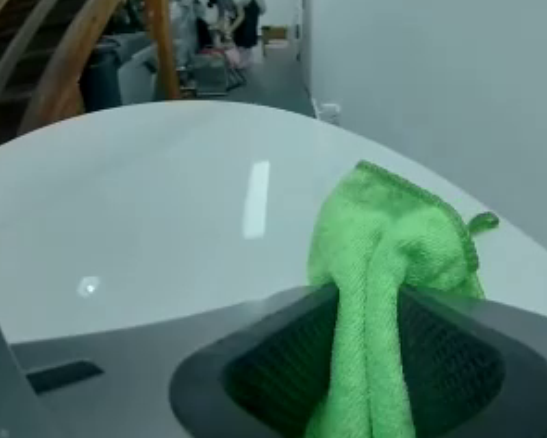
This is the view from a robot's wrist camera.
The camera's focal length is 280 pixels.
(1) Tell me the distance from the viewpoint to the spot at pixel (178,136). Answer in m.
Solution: 0.302
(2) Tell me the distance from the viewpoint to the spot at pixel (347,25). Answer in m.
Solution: 0.727
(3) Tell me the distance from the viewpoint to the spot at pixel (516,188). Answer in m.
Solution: 0.177
